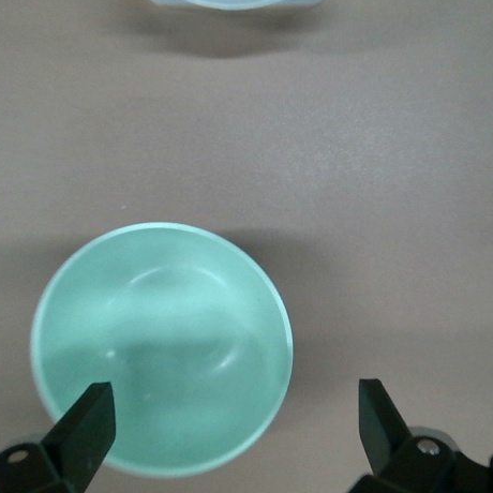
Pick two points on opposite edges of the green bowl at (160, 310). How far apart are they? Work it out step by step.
Physical size: about 13.7 cm
Edge pixels: (62, 264), (264, 429)
Size in pixels = sqrt((264 - 62)^2 + (429 - 264)^2) = 261 px
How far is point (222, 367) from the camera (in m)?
0.253
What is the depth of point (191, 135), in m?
0.255
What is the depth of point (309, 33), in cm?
24.8
